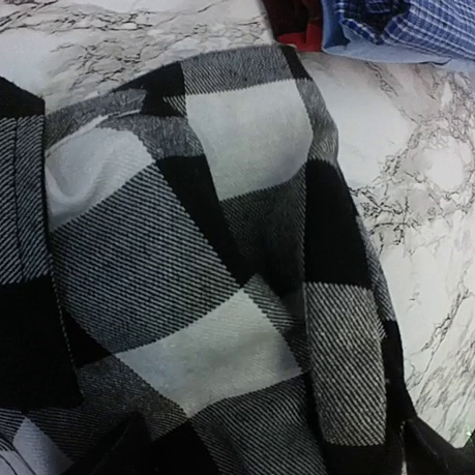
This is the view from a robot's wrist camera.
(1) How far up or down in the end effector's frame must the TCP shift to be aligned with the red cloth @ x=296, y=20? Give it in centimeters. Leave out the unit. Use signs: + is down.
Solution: -13.8
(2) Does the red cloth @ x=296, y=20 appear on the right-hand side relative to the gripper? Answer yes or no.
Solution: Yes.
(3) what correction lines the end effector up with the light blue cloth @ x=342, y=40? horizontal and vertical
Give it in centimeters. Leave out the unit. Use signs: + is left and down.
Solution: -3.6, -12.2
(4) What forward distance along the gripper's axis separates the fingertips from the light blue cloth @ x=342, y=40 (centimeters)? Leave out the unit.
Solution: 11.9
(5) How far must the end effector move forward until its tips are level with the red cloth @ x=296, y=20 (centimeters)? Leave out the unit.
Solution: 14.1
